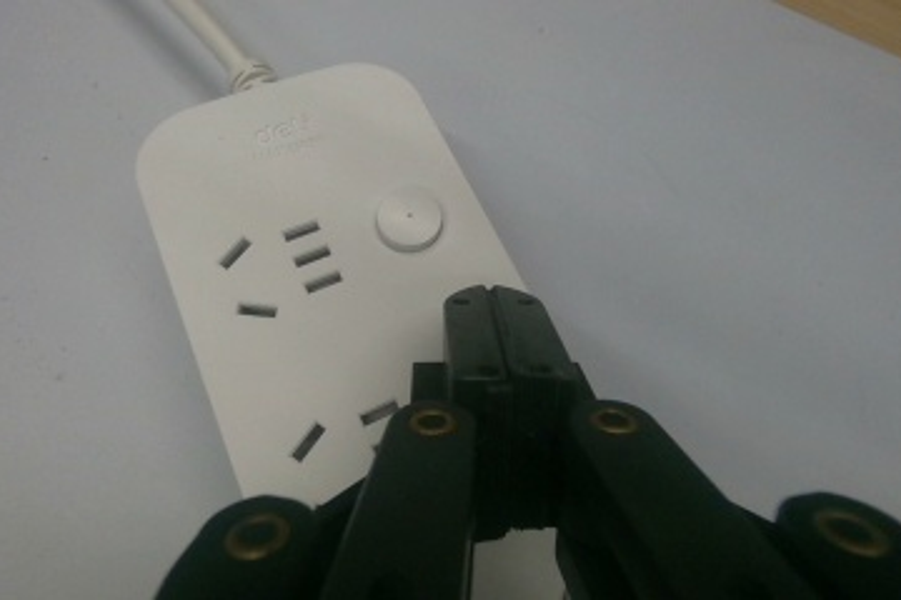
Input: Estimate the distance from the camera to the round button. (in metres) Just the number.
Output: 0.114
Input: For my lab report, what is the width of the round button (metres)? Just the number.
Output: 0.014
